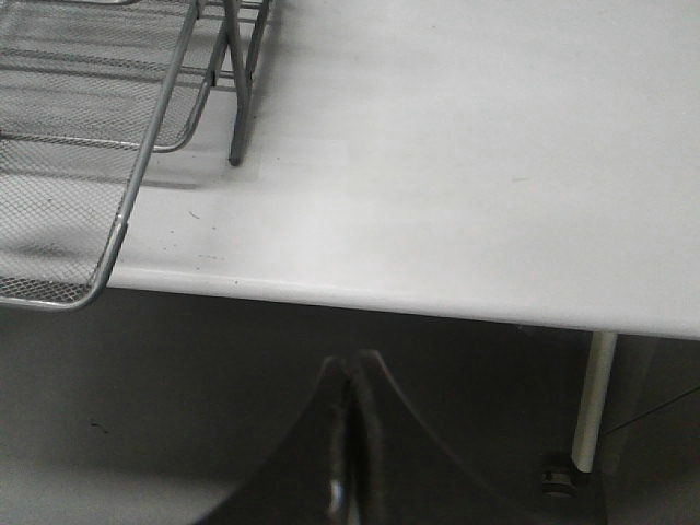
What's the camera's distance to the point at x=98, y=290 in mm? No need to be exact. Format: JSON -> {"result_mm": 289}
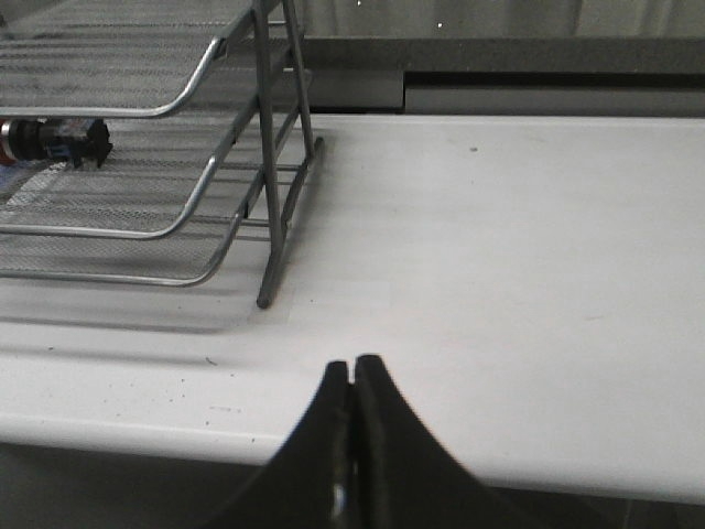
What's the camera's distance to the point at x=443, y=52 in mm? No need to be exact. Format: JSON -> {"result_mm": 636}
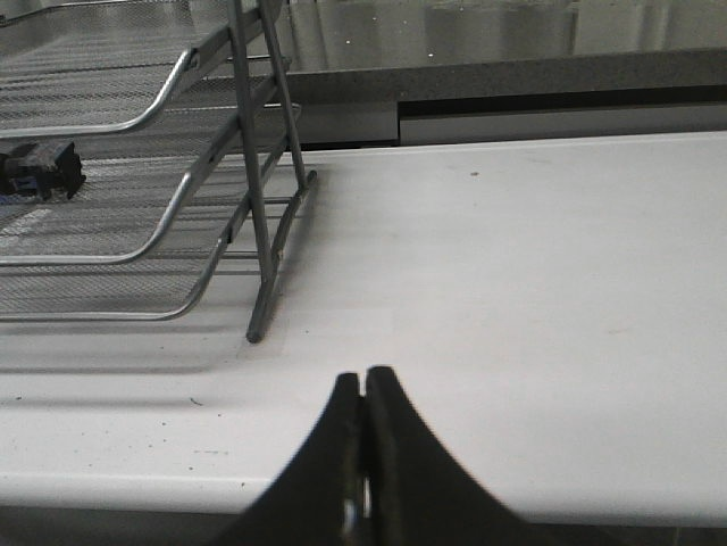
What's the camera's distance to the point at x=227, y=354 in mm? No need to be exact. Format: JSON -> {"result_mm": 384}
